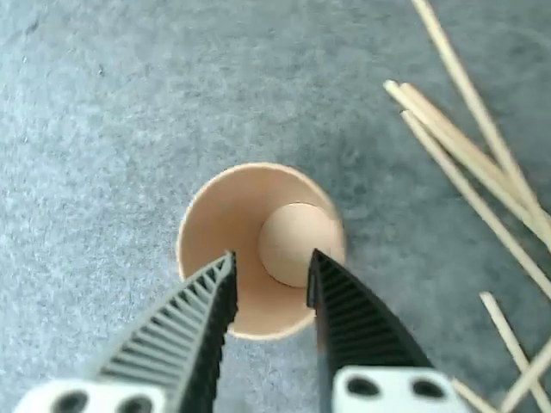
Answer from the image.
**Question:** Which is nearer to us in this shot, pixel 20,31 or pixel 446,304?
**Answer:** pixel 446,304

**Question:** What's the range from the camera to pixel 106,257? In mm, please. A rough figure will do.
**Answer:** 273 millimeters

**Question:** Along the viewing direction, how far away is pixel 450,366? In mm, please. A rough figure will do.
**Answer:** 217 millimeters

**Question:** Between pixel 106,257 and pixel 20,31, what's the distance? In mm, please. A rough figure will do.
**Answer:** 191 millimeters

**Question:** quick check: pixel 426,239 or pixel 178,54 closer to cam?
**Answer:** pixel 426,239

